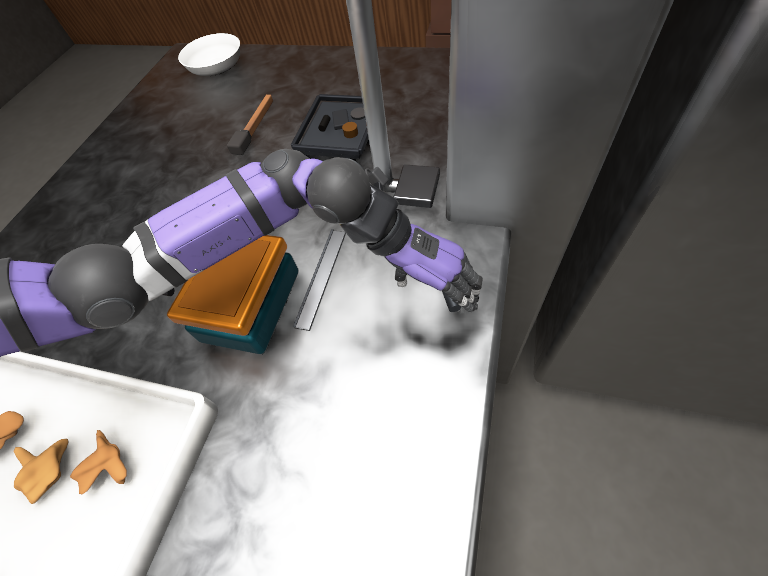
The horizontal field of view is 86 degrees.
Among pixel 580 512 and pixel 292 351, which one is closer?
pixel 292 351

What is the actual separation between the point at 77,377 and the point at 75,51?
151.02 inches

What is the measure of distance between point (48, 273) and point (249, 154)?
611 mm

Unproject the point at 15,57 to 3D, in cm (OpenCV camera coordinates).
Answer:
(-266.8, -166.9, 296.0)

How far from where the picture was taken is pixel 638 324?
99.1cm

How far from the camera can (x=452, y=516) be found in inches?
20.94

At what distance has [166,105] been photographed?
1.13 m

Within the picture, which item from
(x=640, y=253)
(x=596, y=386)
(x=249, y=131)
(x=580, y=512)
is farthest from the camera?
(x=596, y=386)

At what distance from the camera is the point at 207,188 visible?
0.49 m

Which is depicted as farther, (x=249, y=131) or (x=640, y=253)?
(x=249, y=131)

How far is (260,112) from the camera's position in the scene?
1036 millimetres

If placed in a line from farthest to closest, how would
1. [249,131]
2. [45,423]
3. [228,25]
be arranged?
1. [228,25]
2. [249,131]
3. [45,423]

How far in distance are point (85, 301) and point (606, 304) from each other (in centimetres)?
98.5

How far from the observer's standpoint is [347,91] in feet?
3.53

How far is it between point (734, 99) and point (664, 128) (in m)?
0.10

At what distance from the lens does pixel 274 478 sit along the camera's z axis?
580mm

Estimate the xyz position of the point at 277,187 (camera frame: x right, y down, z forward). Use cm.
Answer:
(-12.7, -11.9, 48.6)

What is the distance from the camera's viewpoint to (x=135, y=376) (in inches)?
27.23

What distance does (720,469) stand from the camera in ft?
4.13

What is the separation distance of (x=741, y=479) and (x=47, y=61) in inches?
188.00

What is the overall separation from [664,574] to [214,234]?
1.46 m

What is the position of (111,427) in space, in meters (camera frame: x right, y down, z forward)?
(-0.425, 0.218, 0.638)

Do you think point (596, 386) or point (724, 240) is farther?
point (596, 386)
